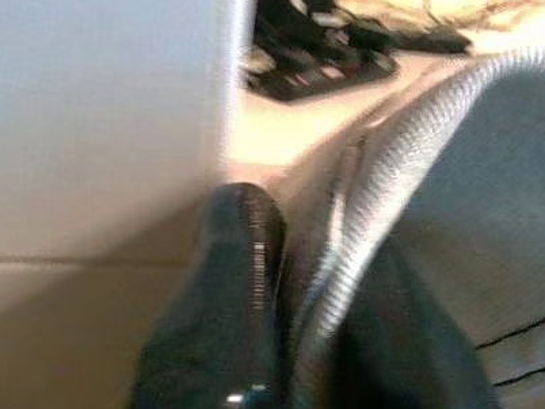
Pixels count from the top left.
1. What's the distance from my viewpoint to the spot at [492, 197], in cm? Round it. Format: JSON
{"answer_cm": 9}
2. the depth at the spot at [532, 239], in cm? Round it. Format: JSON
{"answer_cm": 10}
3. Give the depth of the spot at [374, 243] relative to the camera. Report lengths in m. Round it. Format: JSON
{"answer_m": 0.07}
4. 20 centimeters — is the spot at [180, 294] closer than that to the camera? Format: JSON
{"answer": true}
